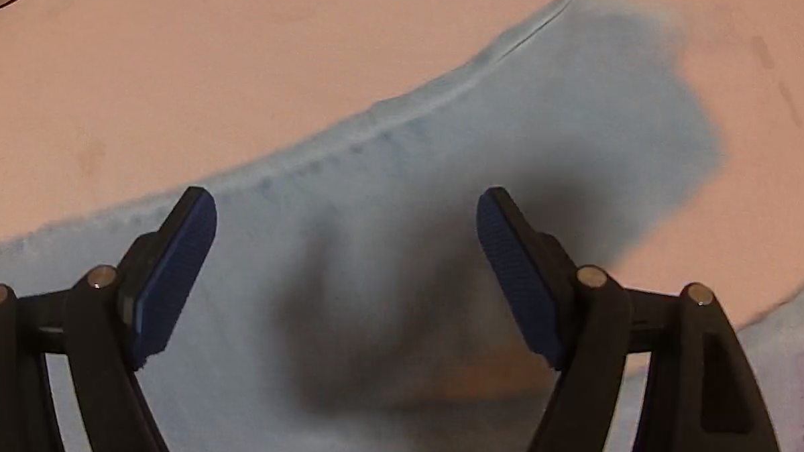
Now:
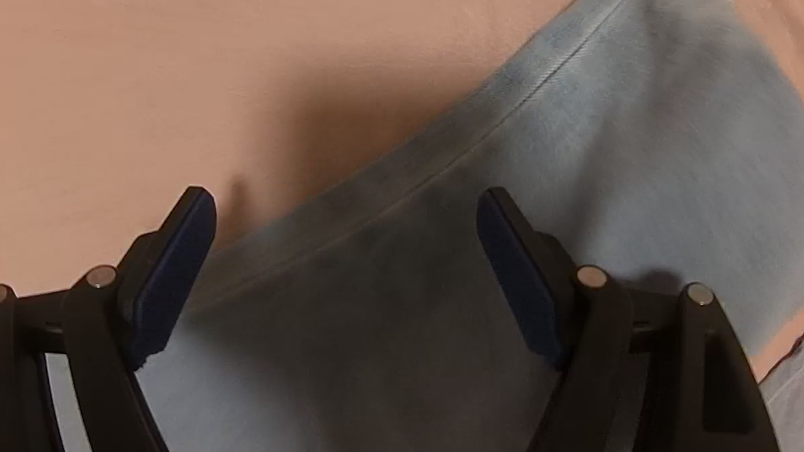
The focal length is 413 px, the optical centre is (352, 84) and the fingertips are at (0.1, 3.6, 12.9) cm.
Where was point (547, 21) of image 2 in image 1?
[510, 27]
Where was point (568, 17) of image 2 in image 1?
[526, 24]
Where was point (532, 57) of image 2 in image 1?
[494, 46]
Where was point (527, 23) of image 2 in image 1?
[496, 28]
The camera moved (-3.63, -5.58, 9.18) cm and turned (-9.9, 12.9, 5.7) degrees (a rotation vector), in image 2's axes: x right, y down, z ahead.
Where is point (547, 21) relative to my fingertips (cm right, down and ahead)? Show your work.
In image 1: (510, 27)
Lens distortion: large, but it has little effect on this depth
Without the rotation = (510, 27) rotated by (9.9, -12.9, -5.7) degrees = (405, -54)
Disparity in x = 405 − 547 = -142 px
Pixels from centre = 405 − 352 = 53 px
Depth = (focal length × move right − pixels from centre × move ahead) ÷ disparity = (413 × (-3.63) − 53 × 9.18) ÷ (-142) = (-1499.19 − 486.54) ÷ (-142) = -1985.73 ÷ (-142) = 14.0 cm
Right of the camera ≈ 7.2 cm
Down from the camera ≈ -2.3 cm
Offset = (right, down, depth) − fingertips = (7.2, -2.3, 14.0) − (0.1, 3.6, 12.9) = (7.1, -5.9, 1.1) cm
Between the fingers? no
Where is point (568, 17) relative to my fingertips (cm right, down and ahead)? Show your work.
In image 1: (526, 24)
Lens distortion: large, but it has little effect on this depth
Without the rotation = (526, 24) rotated by (9.9, -12.9, -5.7) degrees = (419, -58)
Disparity in x = 419 − 568 = -149 px
Pixels from centre = 419 − 352 = 67 px
Depth = (focal length × move right − pixels from centre × move ahead) ÷ disparity = (413 × (-3.63) − 67 × 9.18) ÷ (-149) = (-1499.19 − 615.06) ÷ (-149) = -2114.25 ÷ (-149) = 14.2 cm
Right of the camera ≈ 8.3 cm
Down from the camera ≈ -2.6 cm
Offset = (right, down, depth) − fingertips = (8.3, -2.6, 14.2) − (0.1, 3.6, 12.9) = (8.2, -6.2, 1.3) cm
Between the fingers? no
